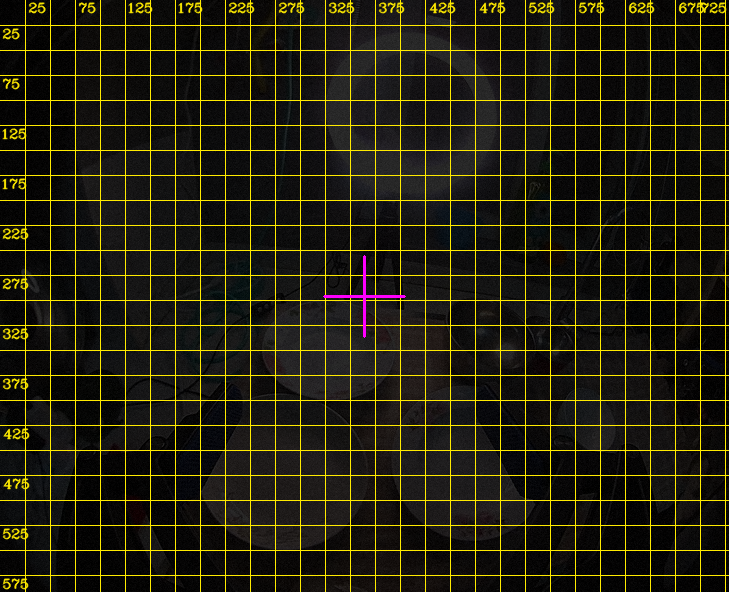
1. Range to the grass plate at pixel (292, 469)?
26.0 centimetres.
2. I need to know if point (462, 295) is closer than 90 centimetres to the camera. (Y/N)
Y.
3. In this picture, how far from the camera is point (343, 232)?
56.0 centimetres.
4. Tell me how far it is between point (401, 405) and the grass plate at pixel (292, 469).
15.5 centimetres.
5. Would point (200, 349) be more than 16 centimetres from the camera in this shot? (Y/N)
Y.
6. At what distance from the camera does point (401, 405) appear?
33.3 centimetres.
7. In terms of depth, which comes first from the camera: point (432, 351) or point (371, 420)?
Point (371, 420).
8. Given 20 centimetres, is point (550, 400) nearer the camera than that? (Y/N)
N.
